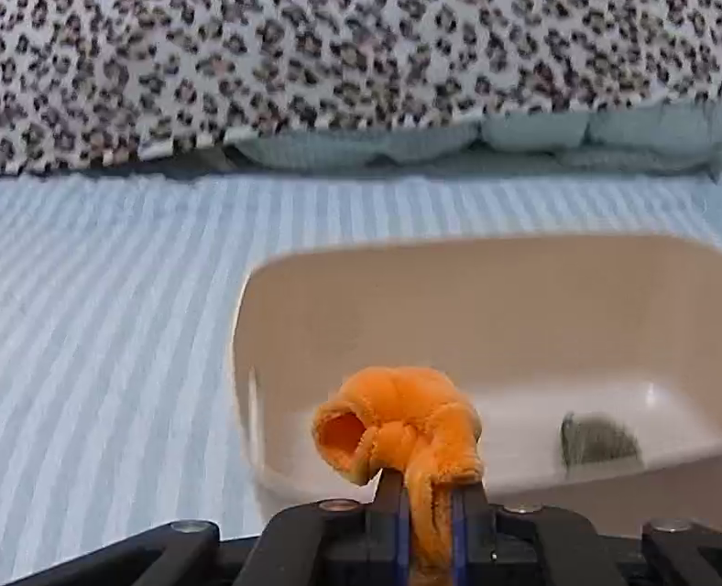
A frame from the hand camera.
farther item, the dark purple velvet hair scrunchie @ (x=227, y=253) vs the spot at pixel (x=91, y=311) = Not in the image
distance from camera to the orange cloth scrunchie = 13.8cm
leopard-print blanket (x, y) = (x=294, y=6)
